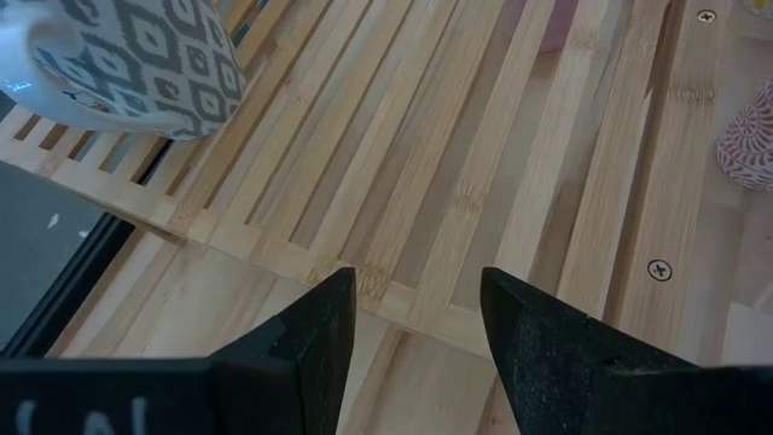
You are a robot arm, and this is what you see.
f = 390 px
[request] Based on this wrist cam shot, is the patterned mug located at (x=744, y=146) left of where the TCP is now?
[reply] nope
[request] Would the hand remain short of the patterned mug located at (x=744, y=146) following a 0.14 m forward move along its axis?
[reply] yep
